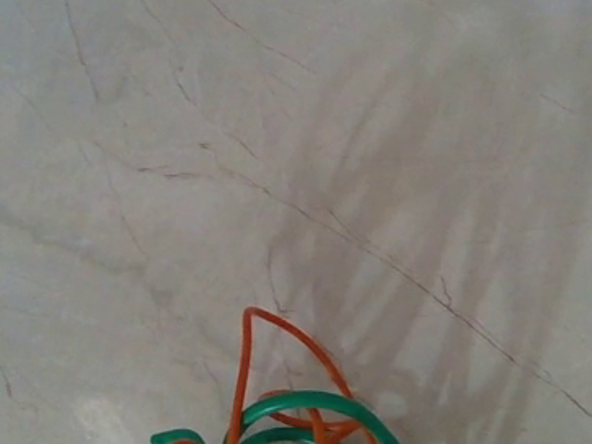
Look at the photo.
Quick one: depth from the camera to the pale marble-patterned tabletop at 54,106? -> Roughly 18.9 cm.
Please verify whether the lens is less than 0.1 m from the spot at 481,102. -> No
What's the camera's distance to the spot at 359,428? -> Approximately 13.5 cm.
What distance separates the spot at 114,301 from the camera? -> It's roughly 16.5 cm from the lens.
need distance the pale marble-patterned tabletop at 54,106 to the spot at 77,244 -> ~4.3 cm
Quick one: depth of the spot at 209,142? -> Maybe 17.1 cm.
